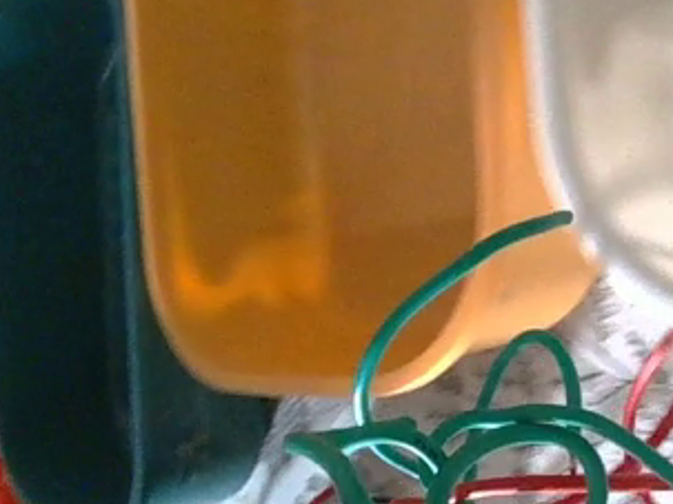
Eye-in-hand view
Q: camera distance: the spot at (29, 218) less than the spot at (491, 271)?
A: no
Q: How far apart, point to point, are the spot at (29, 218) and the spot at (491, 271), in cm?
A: 32.4 cm
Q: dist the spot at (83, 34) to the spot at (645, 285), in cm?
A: 35.6 cm
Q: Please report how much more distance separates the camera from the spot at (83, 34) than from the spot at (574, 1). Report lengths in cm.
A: 26.7 cm
